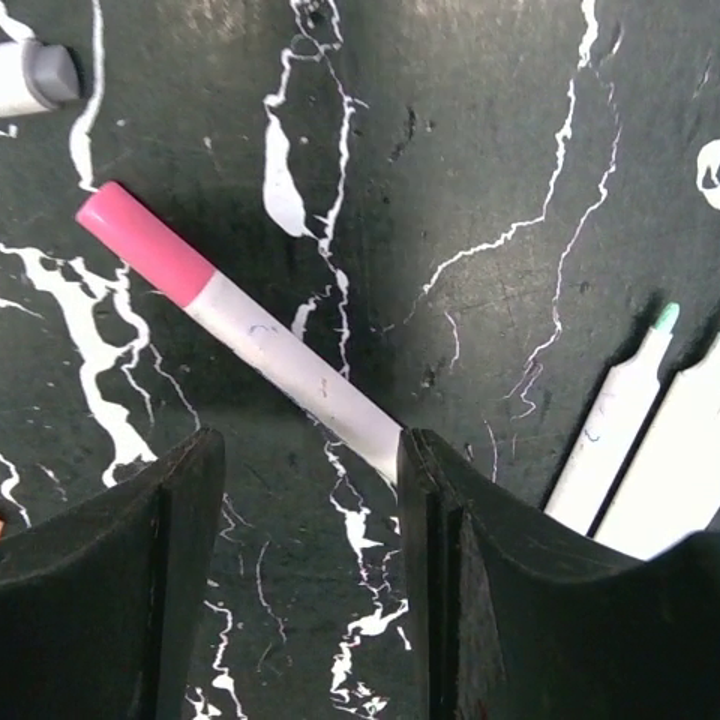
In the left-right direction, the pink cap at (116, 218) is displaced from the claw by 41 millimeters to the left.
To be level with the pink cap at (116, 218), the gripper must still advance 33 millimeters.
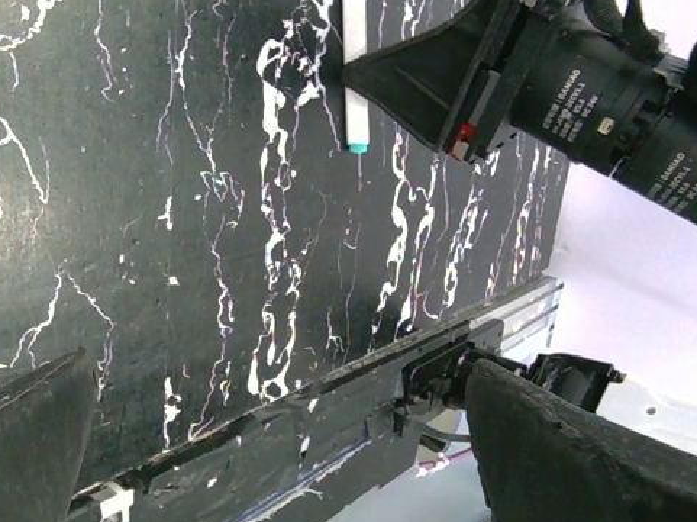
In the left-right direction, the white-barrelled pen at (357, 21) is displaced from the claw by 42 millimeters to the right.
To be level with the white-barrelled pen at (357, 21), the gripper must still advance 266 millimeters.
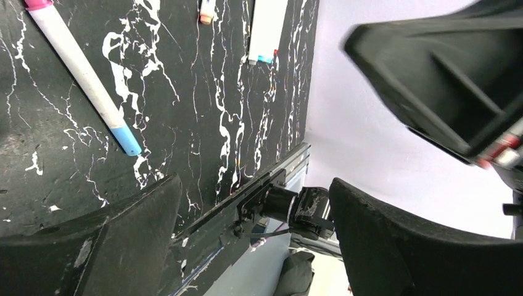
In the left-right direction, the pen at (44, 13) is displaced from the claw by 121 millimeters to the left.
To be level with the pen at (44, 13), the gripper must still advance 76 millimeters.
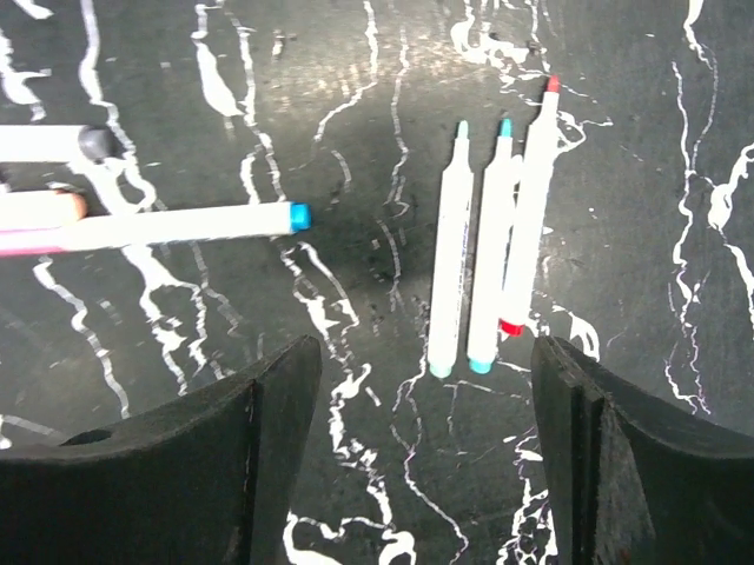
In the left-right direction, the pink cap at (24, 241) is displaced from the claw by 155 millimeters to the left.
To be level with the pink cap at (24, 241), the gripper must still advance 57 millimeters.
